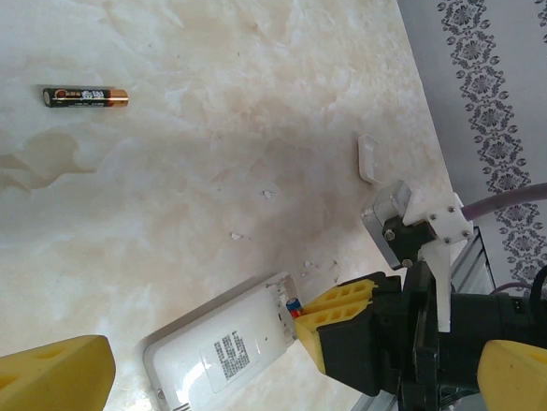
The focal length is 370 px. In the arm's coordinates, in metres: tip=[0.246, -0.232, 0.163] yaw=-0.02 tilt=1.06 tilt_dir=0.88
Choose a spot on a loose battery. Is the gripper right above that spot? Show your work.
Loose battery: pixel (86, 96)
Going straight down, the gripper lands at: (82, 343)
Offset right in the image ≈ -0.024 m
Offset up in the image ≈ 0.131 m
Image right, in the arm's axes = (cos(yaw), sin(yaw)) = (cos(-0.02), sin(-0.02)) = (1.000, -0.020)
Image up, in the arm's axes = (-sin(yaw), cos(yaw)) = (0.020, 1.000)
Move = offset right · image right + offset up · image up = -0.024 · (1.000, -0.020) + 0.131 · (0.020, 1.000) = (-0.021, 0.131) m
New position = tip + move = (0.246, -0.232) + (-0.021, 0.131) = (0.225, -0.101) m
Distance to move = √((-0.021)² + 0.131²) = 0.133 m
Lined up (within 0.02 m)? 0.133 ≥ 0.02, so no
